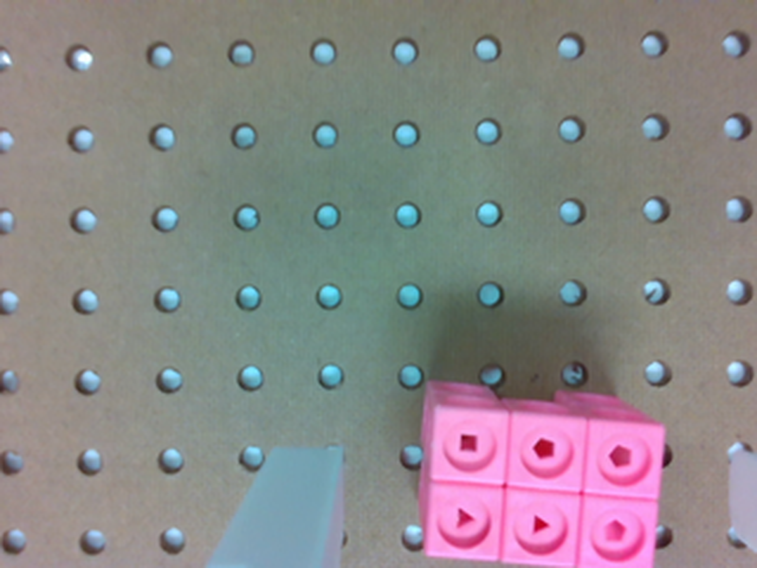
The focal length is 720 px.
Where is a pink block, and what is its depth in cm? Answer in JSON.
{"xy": [618, 526], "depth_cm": 19.1}
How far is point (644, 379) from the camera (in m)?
0.225
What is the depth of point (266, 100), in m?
0.224
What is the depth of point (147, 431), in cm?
22.8
